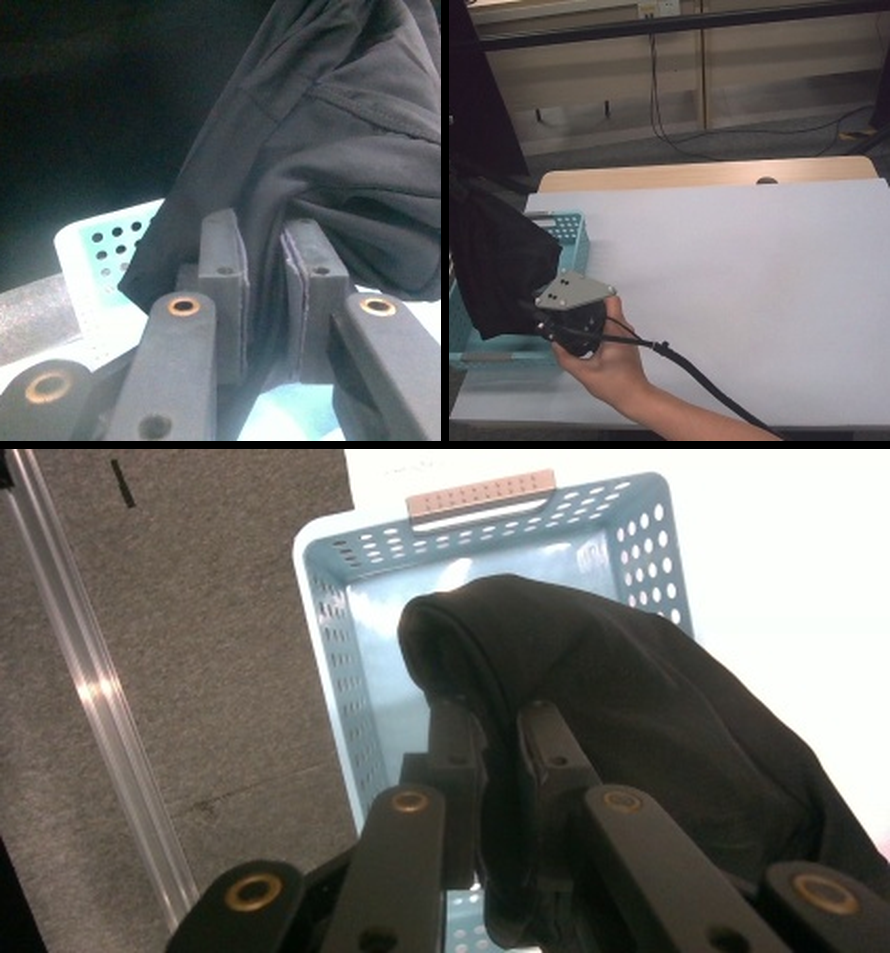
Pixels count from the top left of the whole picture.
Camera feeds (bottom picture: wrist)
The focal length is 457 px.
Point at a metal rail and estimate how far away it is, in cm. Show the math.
Location: (95, 679)
Edges: (78, 693), (118, 678)
Size in the image = √((118 − 78)² + (693 − 678)²) = 43 px
True size ≈ 8.3 cm
Distance = focal length × true size / size in the image = 457 × 8.3 / 43 = 88.2 cm
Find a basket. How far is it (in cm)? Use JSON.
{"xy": [347, 691], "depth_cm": 27.2}
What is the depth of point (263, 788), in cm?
98.9
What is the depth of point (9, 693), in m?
0.931
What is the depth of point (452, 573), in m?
0.321
